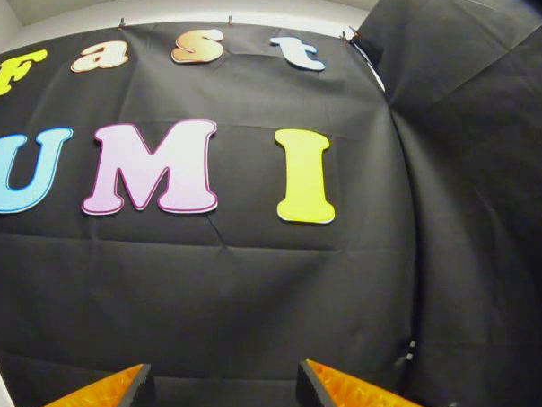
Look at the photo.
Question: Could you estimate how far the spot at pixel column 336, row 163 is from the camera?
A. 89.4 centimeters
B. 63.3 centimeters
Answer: A

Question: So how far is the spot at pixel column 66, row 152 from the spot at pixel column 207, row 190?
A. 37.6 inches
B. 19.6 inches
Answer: B

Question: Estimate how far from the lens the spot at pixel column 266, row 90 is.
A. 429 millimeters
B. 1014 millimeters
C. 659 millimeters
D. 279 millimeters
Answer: B

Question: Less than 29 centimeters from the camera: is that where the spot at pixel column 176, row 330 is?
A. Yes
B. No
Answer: B

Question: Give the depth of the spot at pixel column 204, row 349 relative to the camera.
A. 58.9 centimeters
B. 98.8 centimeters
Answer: A

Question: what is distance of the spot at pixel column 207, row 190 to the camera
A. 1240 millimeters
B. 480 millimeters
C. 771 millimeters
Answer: C

